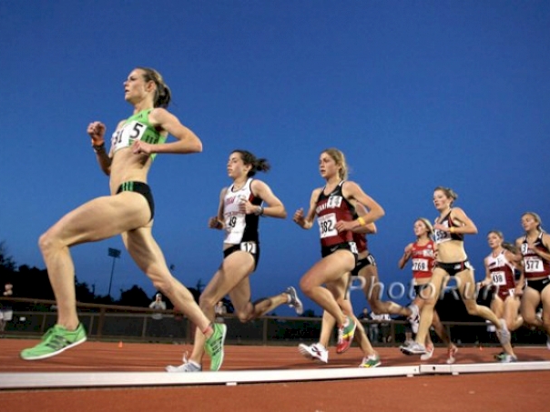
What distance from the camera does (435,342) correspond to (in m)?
25.2

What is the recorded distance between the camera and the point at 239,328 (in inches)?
787

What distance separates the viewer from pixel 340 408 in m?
2.98

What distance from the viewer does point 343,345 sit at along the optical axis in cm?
561

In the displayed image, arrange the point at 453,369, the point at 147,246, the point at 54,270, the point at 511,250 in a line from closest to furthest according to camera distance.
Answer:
the point at 54,270, the point at 147,246, the point at 453,369, the point at 511,250

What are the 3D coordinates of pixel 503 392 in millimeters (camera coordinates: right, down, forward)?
(1984, 1624, 4039)

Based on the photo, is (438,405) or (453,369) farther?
(453,369)

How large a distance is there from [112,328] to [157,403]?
15028mm

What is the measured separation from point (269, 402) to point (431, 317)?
451 cm

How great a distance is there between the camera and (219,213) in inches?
228

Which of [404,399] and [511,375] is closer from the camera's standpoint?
[404,399]

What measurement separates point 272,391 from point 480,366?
3.27m

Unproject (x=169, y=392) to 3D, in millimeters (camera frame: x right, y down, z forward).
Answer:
(-733, 1301, 3259)

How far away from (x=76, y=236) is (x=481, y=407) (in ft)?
10.0

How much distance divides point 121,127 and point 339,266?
285cm

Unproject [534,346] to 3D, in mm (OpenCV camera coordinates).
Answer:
(12729, 6868, 22720)

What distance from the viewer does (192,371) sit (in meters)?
3.92

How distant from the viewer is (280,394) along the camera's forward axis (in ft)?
11.3

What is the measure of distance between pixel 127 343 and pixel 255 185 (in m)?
12.4

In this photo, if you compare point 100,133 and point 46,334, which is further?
point 100,133

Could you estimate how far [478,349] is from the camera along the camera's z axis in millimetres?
18049

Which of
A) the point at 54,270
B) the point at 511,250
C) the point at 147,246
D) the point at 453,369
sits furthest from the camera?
the point at 511,250

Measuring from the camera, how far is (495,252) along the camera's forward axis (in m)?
10.7
